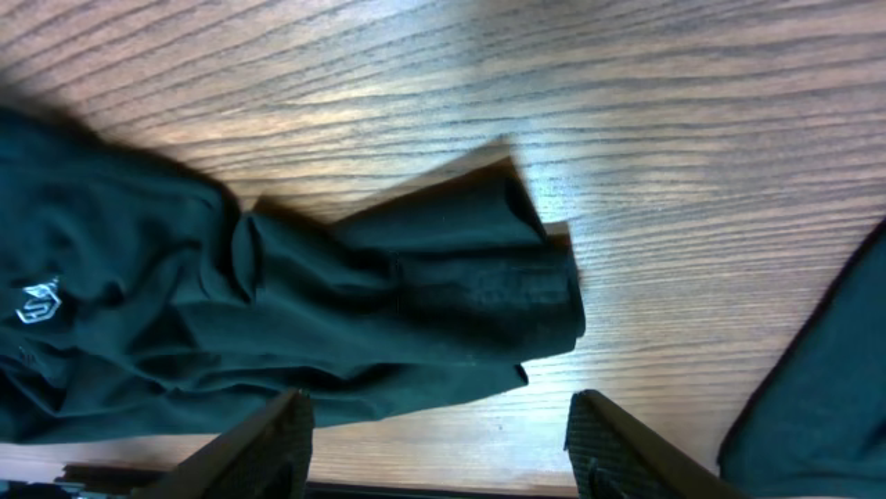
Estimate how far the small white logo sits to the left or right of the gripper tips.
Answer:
Left by 23.0 centimeters.
